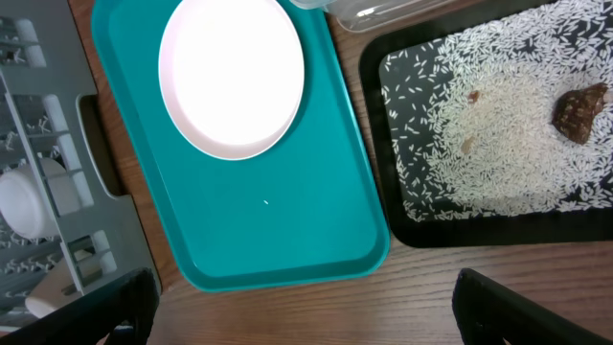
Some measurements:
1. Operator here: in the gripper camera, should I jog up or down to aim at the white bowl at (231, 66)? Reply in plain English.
Up, as the camera sees it.
